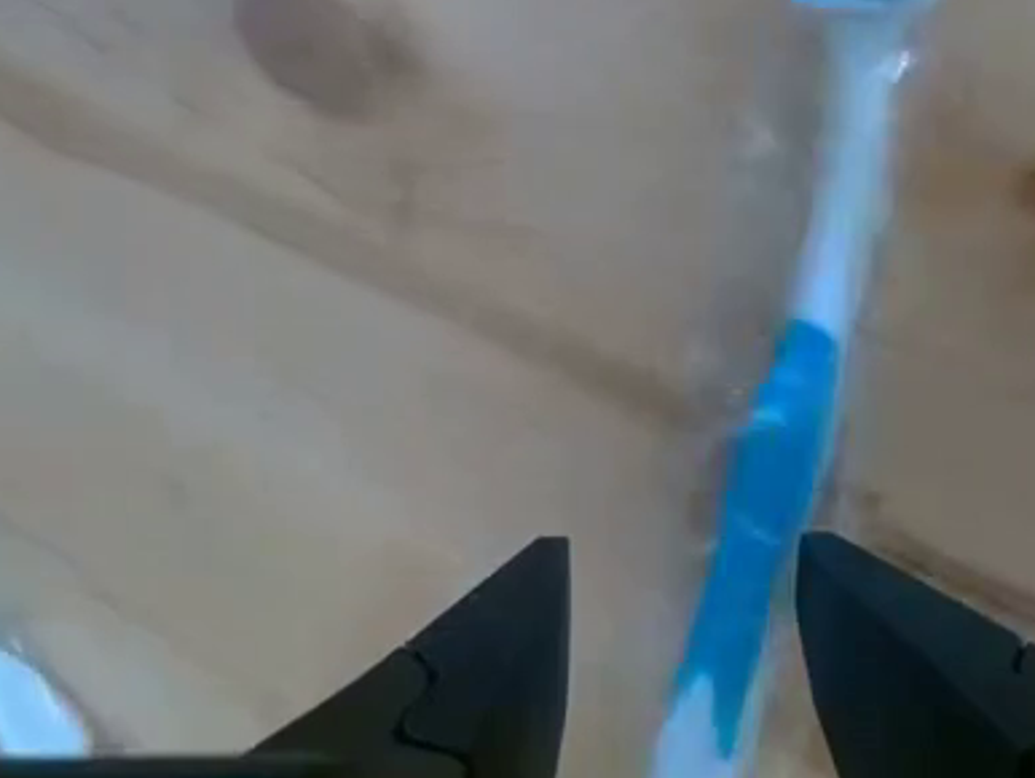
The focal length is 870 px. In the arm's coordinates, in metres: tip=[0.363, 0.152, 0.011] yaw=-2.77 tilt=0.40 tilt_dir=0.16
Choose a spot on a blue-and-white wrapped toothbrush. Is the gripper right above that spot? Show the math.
Blue-and-white wrapped toothbrush: pixel (773, 473)
Spot straight below the gripper: (733, 515)
Error right in the image ≈ 0.005 m
Error up in the image ≈ 0.008 m
Image right, in the arm's axes = (cos(yaw), sin(yaw)) = (cos(-2.77), sin(-2.77)) = (-0.932, -0.363)
Image up, in the arm's axes = (-sin(yaw), cos(yaw)) = (0.363, -0.932)
Move = error right * image right + error up * image up = 0.005 * (-0.932, -0.363) + 0.008 * (0.363, -0.932) = (-0.002, -0.009) m
New position = tip + move = (0.363, 0.152) + (-0.002, -0.009) = (0.361, 0.143) m
Distance to move = sqrt((-0.002)^2 + (-0.009)^2) = 0.009 m
Lined up (within 0.02 m)? 0.009 < 0.02, so yes
